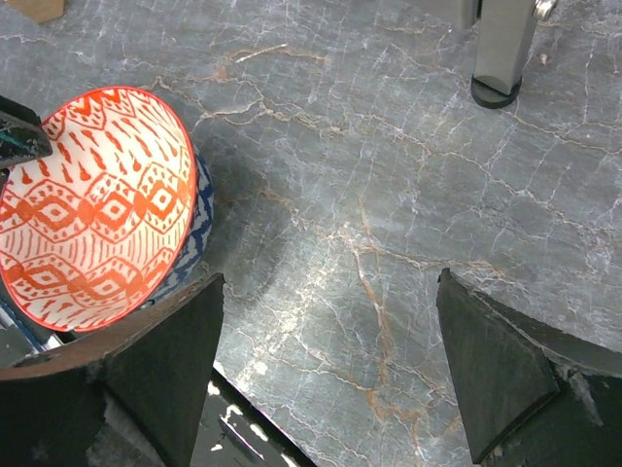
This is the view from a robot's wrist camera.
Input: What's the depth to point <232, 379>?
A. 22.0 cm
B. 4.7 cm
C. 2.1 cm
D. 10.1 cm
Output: A
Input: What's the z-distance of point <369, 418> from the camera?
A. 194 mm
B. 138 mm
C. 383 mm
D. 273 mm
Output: A
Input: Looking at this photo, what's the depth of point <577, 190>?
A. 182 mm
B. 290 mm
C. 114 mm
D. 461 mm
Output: A
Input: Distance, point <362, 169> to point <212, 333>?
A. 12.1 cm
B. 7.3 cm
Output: A
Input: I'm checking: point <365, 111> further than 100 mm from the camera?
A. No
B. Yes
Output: B
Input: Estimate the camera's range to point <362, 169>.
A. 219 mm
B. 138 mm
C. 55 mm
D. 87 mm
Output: A
